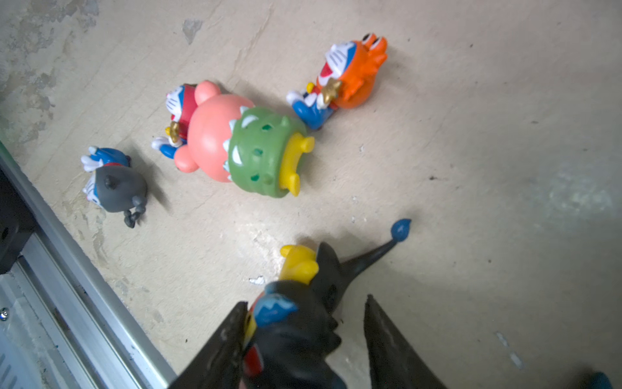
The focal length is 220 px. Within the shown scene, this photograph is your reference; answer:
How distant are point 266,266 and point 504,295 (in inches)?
4.72

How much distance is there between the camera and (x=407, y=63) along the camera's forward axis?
118 mm

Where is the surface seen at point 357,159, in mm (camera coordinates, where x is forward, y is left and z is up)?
(122, -27, 17)

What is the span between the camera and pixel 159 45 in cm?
16.2

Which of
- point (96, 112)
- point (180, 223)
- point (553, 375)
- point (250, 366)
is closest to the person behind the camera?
point (250, 366)

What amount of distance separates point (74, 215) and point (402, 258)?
0.242m

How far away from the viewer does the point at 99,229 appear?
0.545 feet

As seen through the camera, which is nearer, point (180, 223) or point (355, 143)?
point (355, 143)

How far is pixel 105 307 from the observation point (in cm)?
16.3

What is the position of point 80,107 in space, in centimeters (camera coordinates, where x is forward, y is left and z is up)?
(17.9, 18.7, 6.5)

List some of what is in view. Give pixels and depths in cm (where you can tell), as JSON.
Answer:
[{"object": "grey-hooded figurine", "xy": [114, 188], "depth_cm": 13.0}, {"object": "pink-and-green figurine", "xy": [236, 144], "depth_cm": 9.5}, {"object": "black-hooded figurine", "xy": [292, 336]}, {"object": "orange-hooded figurine", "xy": [350, 74], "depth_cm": 9.7}, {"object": "red-hooded figurine", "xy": [180, 104], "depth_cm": 12.0}]

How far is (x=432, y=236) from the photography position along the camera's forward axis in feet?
0.362

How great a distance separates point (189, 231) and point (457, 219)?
15.8 centimetres

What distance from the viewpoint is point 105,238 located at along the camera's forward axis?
0.538 ft

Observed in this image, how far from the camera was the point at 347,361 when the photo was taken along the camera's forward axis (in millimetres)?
116

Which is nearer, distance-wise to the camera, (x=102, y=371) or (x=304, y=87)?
(x=304, y=87)

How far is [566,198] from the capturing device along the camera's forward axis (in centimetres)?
9.8

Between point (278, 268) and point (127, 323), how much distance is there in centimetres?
12.5
